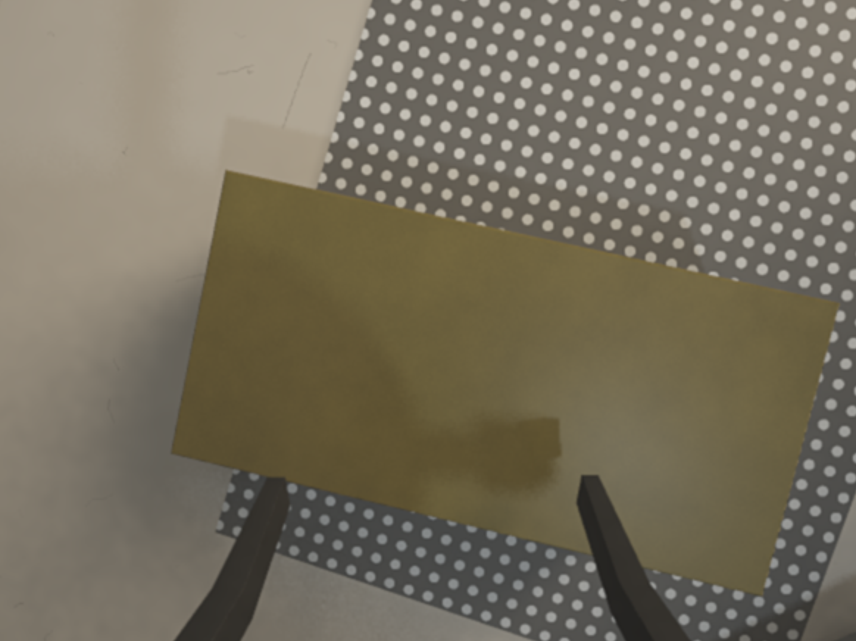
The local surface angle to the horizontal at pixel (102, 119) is 0°.
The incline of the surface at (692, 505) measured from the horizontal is 0°.
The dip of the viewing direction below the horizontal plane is 82°.
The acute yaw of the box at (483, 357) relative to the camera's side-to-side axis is 12°.
